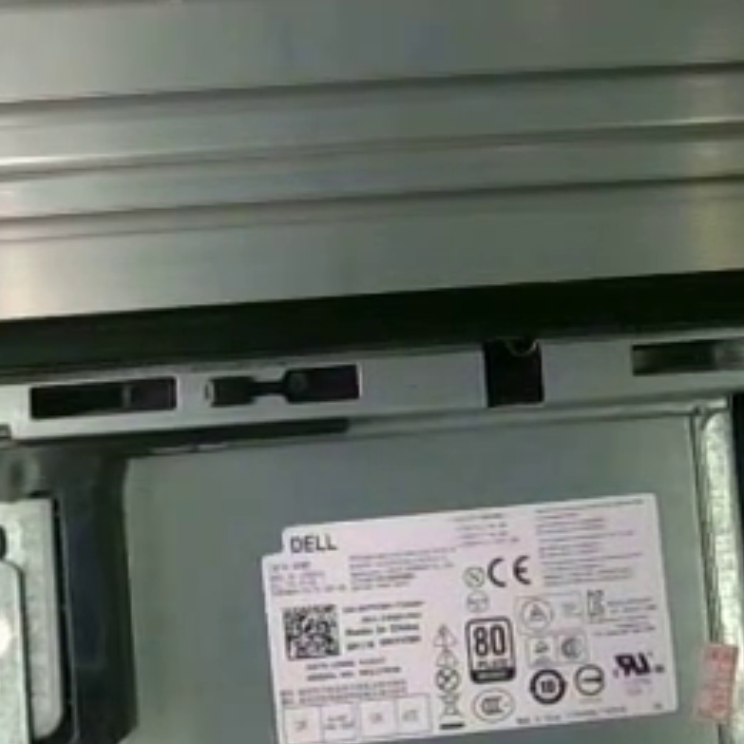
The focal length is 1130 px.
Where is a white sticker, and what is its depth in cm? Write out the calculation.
Pixel: (468, 620)
Endpoints: (271, 641), (665, 602)
Apparent span = sqrt((665 - 271)**2 + (641 - 602)**2) = 396 px
Real span ~ 7.6 cm
Depth = focal length * real span / apparent span = 1130 * 7.6 / 396 = 21.7 cm
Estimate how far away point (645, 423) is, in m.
0.22
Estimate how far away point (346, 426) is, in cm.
21.3
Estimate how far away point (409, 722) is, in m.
0.21
